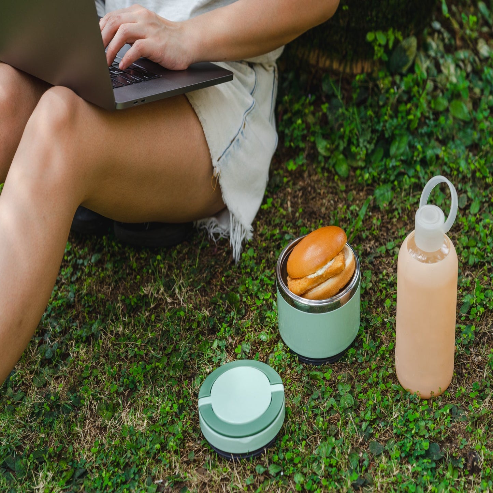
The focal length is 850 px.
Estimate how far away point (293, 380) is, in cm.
110.9
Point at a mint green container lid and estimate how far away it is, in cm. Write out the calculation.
Position in the image: (241, 407)
Endpoints: (229, 457), (254, 360)
Size in the image = √((254 - 229)² + (457 - 360)²) = 100 px
Actual size ≈ 12.0 cm
Distance from the camera = focal length · actual size / size in the image = 850 · 12.0 / 100 = 102.0 cm
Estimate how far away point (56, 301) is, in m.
1.252
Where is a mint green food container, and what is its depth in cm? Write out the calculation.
Position in the image: (318, 316)
Endpoints: (284, 248), (337, 359)
Size in the image = √((337 - 284)² + (359 - 248)²) = 123 px
Actual size ≈ 15.5 cm
Distance from the camera = focal length · actual size / size in the image = 850 · 15.5 / 123 = 107.1 cm
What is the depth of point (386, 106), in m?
1.384
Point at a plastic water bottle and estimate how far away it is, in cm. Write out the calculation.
Position in the image: (427, 300)
Endpoints: (421, 396), (436, 176)
Size in the image = √((436 - 421)² + (396 - 176)²) = 221 px
Actual size ≈ 25.5 cm
Distance from the camera = focal length · actual size / size in the image = 850 · 25.5 / 221 = 98.1 cm
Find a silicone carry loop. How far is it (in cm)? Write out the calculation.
Position in the image: (452, 198)
Endpoints: (431, 178), (453, 223)
Size in the image = √((453 - 431)² + (223 - 178)²) = 50 px
Actual size ≈ 5.6 cm
Distance from the camera = focal length · actual size / size in the image = 850 · 5.6 / 50 = 95.2 cm
